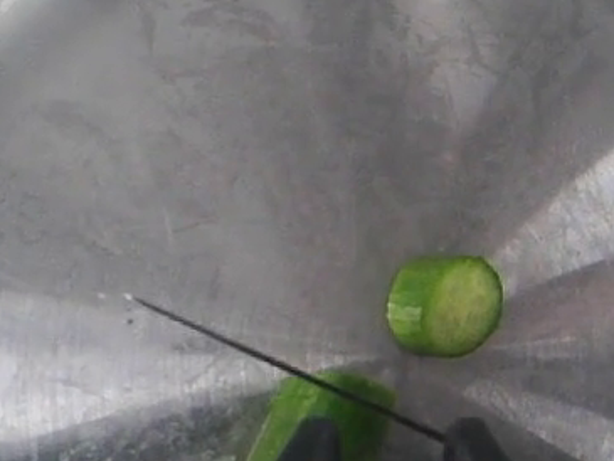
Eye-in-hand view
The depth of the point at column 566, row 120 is 208 mm.
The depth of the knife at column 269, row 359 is 171 mm.
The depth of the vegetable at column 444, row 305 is 174 mm.
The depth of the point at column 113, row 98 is 169 mm.
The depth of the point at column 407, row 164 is 189 mm.
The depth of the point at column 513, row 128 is 202 mm.
